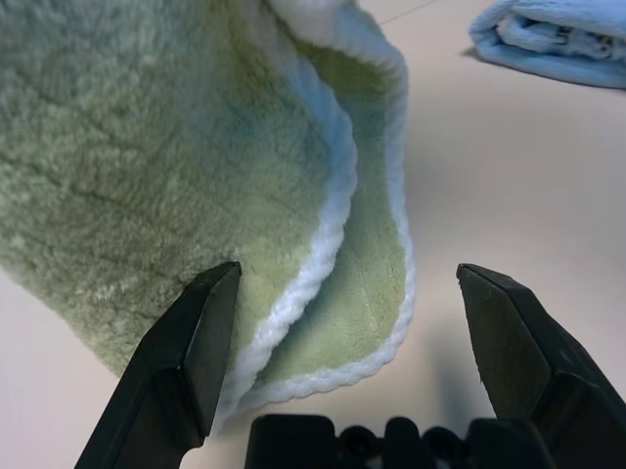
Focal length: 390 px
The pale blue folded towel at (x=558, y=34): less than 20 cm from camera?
No.

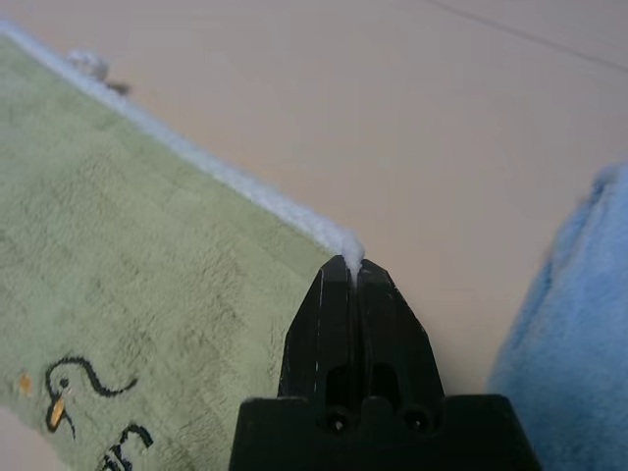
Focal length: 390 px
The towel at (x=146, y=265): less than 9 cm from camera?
No.

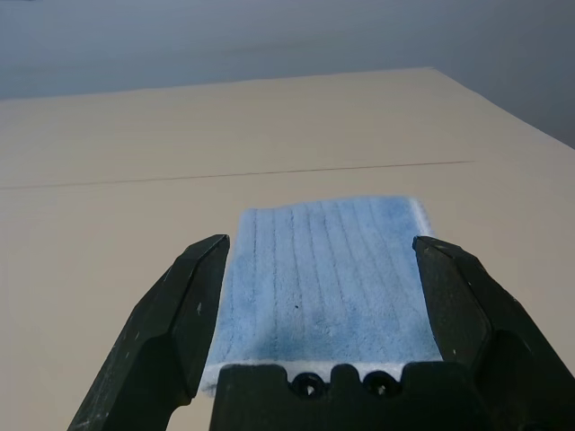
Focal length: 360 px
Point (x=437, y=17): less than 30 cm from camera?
No.

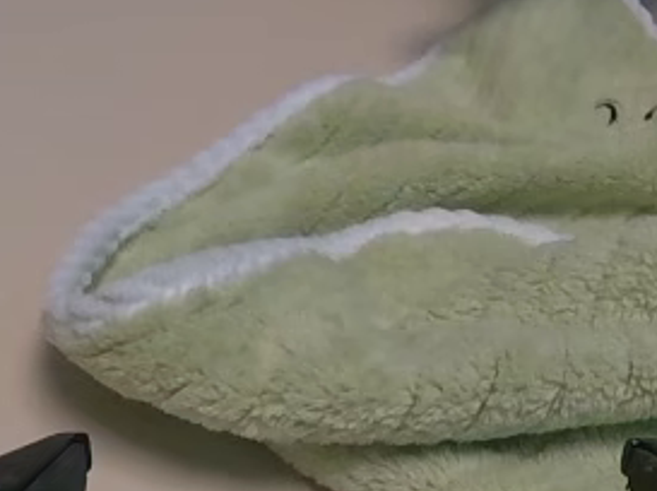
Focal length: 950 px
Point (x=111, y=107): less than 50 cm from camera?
Yes.

